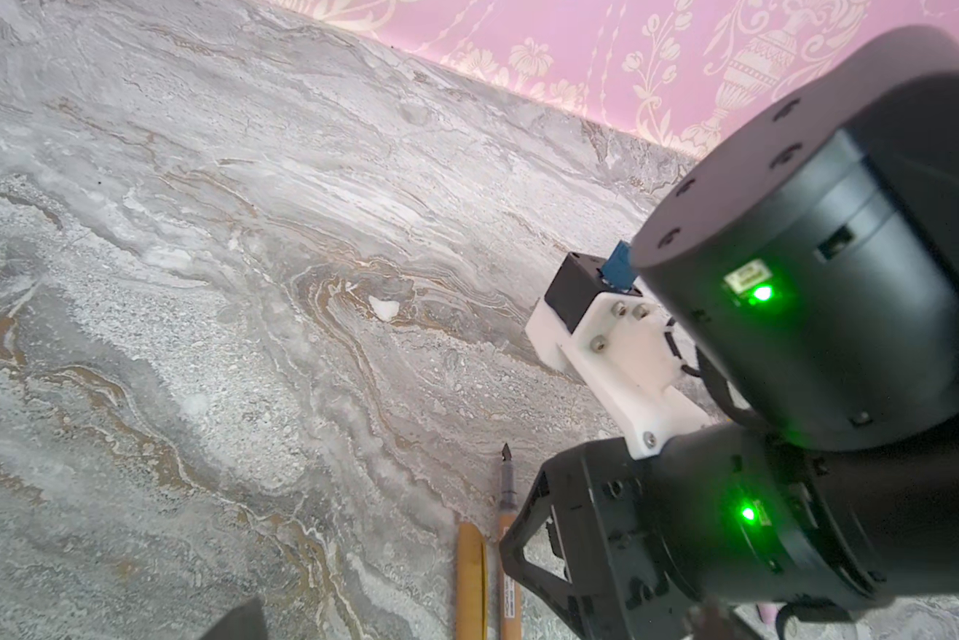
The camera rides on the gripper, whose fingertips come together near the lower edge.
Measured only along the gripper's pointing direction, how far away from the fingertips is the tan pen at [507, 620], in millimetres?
106 mm.
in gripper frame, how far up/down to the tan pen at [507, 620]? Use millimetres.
Down by 145 mm.
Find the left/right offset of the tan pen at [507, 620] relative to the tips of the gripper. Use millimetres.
Right by 16 mm.
